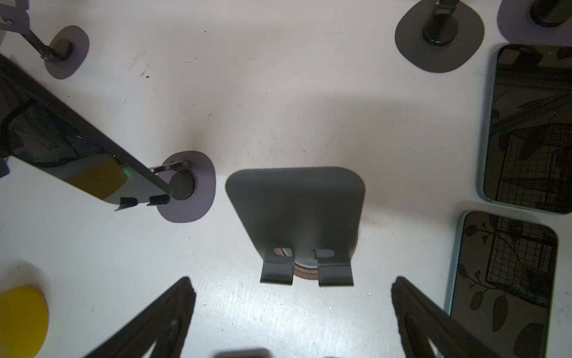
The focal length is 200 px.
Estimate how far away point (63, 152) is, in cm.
13.4
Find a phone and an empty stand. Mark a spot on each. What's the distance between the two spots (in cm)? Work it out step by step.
Phone: pixel (62, 139), depth: about 12.5 cm
Empty stand: pixel (294, 217), depth: about 10.8 cm
Gap in the image plane: about 15.1 cm
Depth gap = 12.5 - 10.8 = 1.7 cm
Straight-line distance = sqrt(gap in the image plane^2 + depth gap^2) = sqrt(15.1^2 + 1.7^2) = 15.2 cm
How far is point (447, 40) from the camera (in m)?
0.21
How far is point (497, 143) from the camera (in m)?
0.19
